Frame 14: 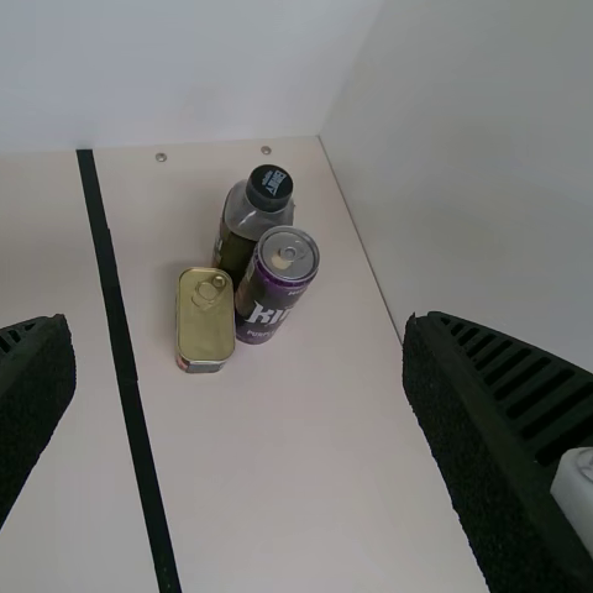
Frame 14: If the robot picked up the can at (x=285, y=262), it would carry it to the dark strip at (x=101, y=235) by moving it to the left in the frame.
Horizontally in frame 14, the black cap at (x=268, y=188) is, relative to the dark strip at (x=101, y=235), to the right.
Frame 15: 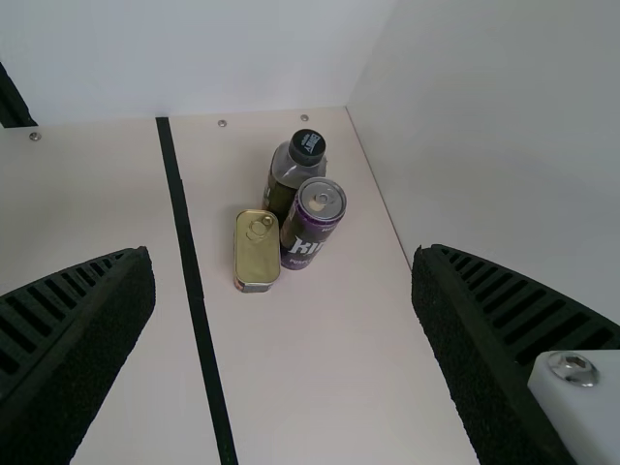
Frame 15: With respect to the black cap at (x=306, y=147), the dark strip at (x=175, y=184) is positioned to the left in the frame.
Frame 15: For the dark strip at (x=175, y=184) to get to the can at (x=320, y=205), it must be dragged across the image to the right.
